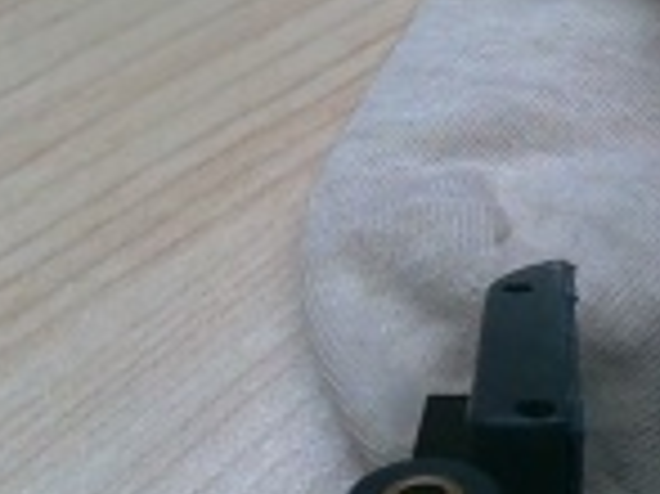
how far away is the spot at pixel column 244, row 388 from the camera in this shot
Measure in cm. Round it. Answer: ~12 centimetres
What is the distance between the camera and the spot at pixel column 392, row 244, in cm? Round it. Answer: ~11 centimetres
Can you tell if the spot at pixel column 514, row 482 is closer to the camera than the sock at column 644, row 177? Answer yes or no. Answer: Yes
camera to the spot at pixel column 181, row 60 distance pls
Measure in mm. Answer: ~152 millimetres
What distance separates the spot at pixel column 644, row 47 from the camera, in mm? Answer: ~124 millimetres
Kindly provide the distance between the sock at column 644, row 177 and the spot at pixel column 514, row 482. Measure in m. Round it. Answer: ~0.05 metres
